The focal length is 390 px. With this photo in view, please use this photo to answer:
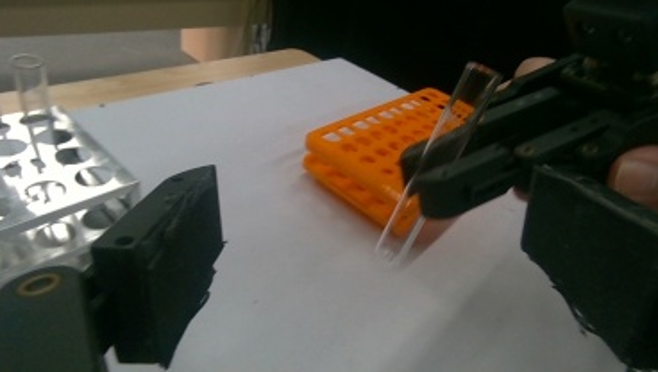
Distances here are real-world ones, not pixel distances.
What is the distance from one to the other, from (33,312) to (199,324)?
19.8 centimetres

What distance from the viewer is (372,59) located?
1366mm

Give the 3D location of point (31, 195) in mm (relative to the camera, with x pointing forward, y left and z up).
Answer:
(192, 148, -5)

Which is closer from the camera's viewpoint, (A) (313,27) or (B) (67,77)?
(A) (313,27)

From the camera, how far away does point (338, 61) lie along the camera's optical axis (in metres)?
0.653

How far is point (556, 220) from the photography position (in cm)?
8.4

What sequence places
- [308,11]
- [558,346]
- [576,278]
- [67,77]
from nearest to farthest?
[576,278], [558,346], [308,11], [67,77]

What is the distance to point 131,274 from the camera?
63 millimetres

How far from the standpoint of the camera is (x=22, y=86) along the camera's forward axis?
0.223 m

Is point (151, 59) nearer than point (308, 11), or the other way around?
point (308, 11)

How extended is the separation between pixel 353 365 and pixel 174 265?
0.194 metres

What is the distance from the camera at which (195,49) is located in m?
2.161

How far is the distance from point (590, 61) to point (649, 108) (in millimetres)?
37

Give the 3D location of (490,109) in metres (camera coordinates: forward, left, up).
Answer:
(0.199, -0.084, 0.039)

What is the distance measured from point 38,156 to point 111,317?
0.652 ft

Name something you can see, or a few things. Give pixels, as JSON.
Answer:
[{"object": "clear test tube", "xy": [437, 161]}]

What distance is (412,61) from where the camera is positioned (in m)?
1.239

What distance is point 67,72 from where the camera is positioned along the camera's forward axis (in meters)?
1.817
